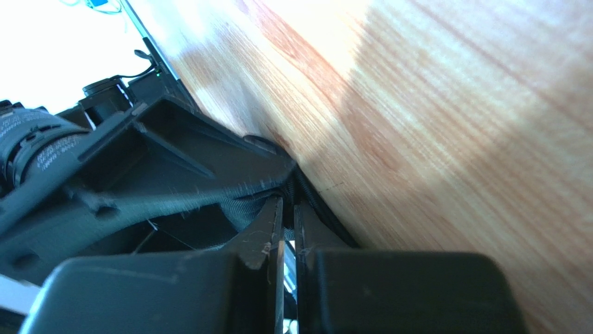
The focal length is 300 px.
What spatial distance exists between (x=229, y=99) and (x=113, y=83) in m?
0.378

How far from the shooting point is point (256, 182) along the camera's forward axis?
0.421 feet

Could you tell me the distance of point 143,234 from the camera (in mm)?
184

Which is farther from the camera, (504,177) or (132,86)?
(132,86)

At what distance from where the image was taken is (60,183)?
12.2cm

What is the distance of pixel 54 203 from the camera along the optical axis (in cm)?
12.0

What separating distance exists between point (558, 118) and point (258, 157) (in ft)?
0.373

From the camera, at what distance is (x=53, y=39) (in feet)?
1.691

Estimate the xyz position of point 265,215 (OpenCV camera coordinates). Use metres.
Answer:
(-0.010, 0.019, 0.112)

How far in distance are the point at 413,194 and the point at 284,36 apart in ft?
0.179

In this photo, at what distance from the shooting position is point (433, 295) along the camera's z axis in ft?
0.102

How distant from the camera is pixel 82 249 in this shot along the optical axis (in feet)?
0.470

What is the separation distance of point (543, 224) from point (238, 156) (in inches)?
4.51

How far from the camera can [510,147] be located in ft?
0.138

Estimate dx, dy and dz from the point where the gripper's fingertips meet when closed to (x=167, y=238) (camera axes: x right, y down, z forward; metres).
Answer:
(-0.075, 0.027, 0.031)

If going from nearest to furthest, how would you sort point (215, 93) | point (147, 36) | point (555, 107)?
point (555, 107) → point (215, 93) → point (147, 36)

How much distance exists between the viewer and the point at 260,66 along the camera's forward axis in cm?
11.4

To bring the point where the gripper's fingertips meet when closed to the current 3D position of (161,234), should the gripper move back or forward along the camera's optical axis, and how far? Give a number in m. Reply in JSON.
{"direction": "forward", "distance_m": 0.033}

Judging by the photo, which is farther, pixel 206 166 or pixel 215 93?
pixel 215 93

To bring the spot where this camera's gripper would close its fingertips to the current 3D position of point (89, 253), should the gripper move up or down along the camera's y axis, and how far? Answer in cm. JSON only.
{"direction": "down", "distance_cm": 2.7}

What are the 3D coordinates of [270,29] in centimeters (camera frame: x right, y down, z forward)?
(-0.7, -4.1, 8.9)

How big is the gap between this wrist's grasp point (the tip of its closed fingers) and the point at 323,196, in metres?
0.024

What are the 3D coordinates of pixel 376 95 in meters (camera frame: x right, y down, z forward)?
(0.018, -0.015, 0.062)

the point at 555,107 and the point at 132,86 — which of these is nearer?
the point at 555,107

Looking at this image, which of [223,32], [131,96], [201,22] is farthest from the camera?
[131,96]

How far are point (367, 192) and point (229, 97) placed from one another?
0.134 m

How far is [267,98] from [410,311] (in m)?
0.109
